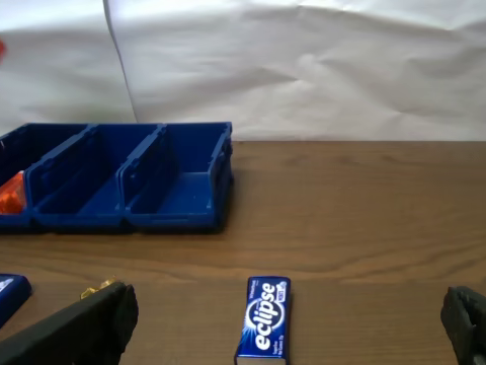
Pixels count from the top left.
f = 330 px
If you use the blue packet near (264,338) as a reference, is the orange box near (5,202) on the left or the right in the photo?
Left.

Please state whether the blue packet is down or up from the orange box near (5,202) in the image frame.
Down.

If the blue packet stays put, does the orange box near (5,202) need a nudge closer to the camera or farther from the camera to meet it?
Closer.

